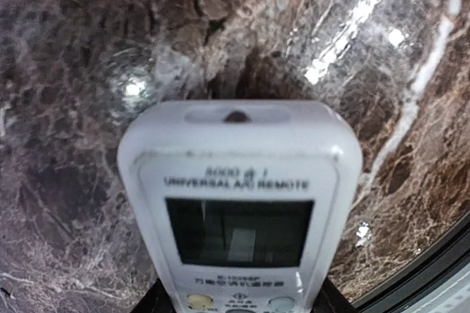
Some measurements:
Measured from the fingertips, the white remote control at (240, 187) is 6.0 cm away.
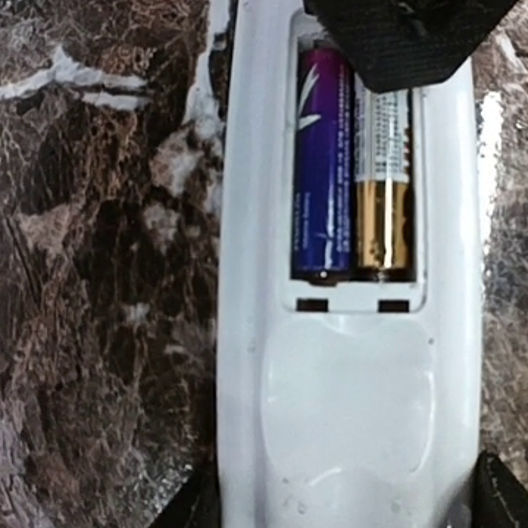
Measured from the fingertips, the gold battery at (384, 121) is 7.3 cm away.
